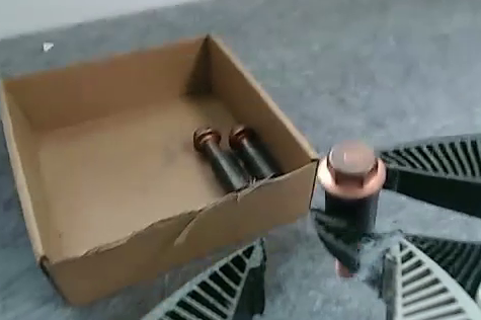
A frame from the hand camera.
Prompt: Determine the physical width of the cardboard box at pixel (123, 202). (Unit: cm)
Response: About 15.2 centimeters

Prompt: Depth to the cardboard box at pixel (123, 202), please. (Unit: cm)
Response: About 29.4 centimeters

